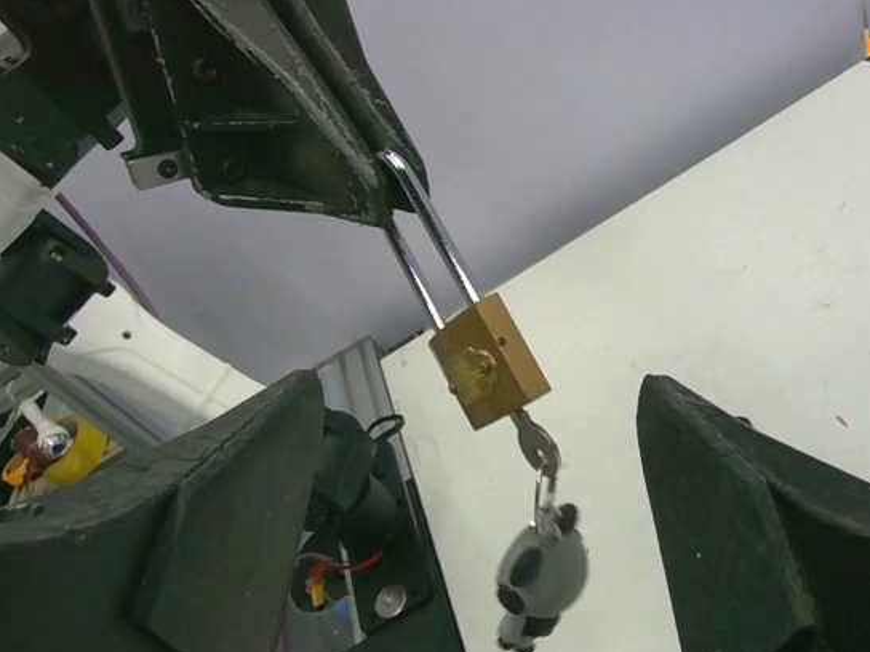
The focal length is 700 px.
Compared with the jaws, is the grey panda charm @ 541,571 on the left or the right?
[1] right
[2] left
1

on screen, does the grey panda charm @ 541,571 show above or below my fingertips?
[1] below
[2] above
1

